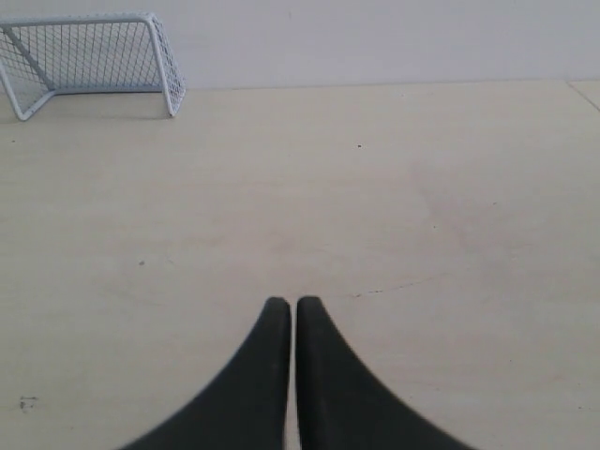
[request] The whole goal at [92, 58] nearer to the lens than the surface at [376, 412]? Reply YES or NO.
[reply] NO
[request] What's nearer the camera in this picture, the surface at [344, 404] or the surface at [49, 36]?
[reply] the surface at [344, 404]
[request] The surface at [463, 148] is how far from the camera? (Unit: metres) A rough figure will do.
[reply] about 0.51m
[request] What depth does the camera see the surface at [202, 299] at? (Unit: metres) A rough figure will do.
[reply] about 0.35m
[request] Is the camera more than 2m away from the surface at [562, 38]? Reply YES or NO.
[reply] NO
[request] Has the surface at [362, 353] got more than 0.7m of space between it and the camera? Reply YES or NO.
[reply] NO
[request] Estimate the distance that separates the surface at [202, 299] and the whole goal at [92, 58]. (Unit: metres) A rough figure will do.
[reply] about 0.44m
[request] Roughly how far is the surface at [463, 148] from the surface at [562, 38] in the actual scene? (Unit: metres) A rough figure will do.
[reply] about 0.25m
